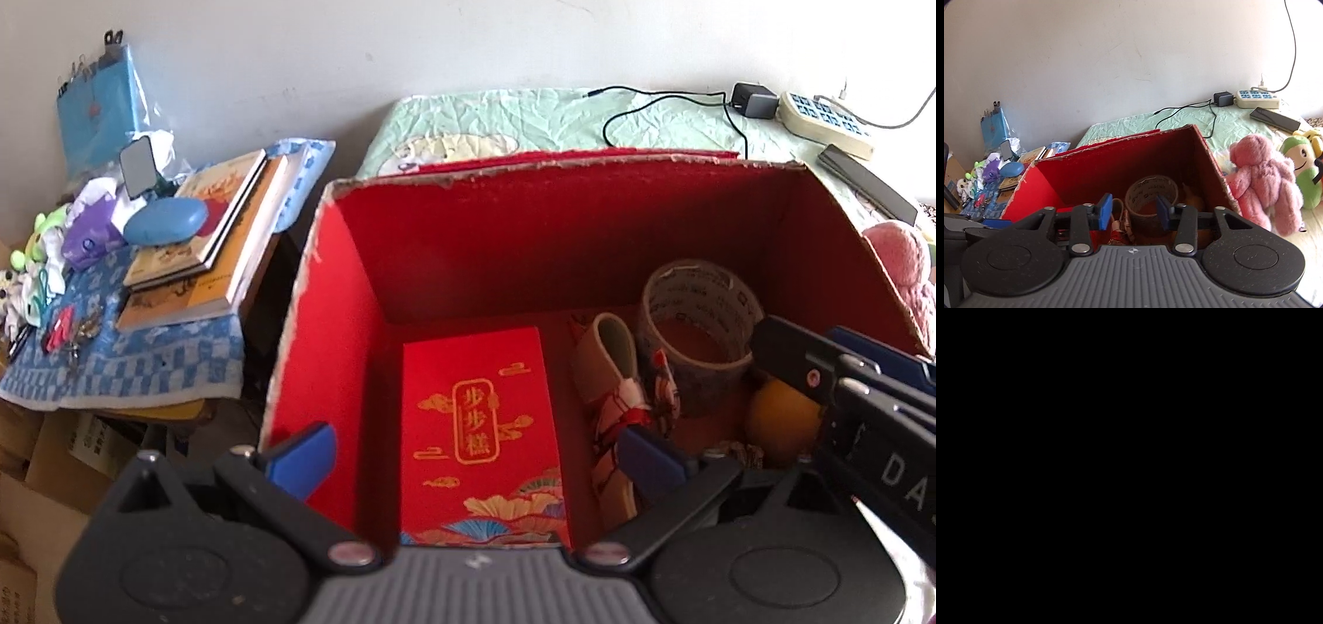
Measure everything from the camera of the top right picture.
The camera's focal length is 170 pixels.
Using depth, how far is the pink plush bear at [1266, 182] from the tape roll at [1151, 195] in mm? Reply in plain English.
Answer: distance from the pink plush bear at [1266, 182] to the tape roll at [1151, 195] is roughly 154 mm
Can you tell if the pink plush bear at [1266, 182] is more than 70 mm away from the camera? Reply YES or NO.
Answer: YES
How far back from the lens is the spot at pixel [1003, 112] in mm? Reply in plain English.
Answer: The range from the camera to the spot at pixel [1003, 112] is 543 mm.
